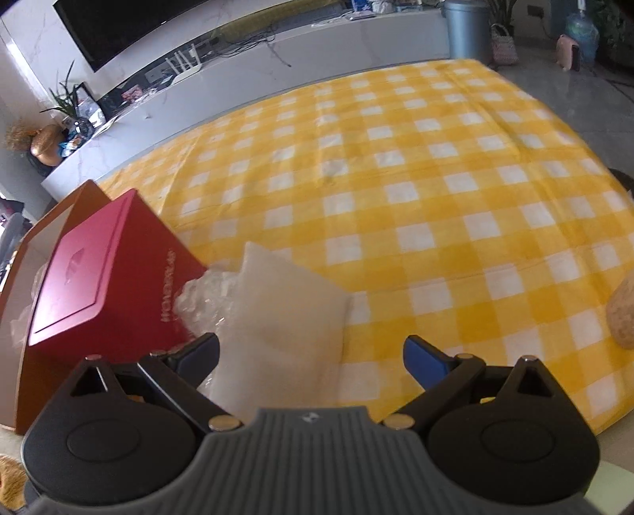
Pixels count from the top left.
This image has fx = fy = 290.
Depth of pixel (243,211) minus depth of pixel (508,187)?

Approx. 8.1cm

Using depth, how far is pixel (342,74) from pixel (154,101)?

Approx. 105.9cm

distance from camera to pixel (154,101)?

Approx. 132.2cm

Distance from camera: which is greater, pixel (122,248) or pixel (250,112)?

Pixel (250,112)

